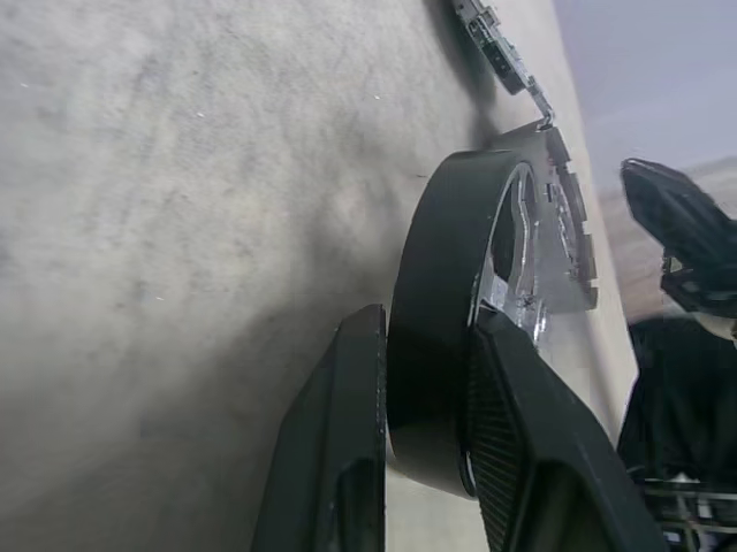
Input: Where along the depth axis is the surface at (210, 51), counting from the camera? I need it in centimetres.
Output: 8.8 cm
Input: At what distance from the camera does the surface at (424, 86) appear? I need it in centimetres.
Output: 17.1 cm
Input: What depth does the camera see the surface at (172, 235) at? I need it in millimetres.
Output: 75 mm
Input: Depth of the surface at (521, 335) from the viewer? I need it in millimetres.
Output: 79 mm
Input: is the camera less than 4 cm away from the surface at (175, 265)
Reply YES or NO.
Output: NO
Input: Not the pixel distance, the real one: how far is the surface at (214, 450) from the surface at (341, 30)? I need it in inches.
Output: 4.5 in
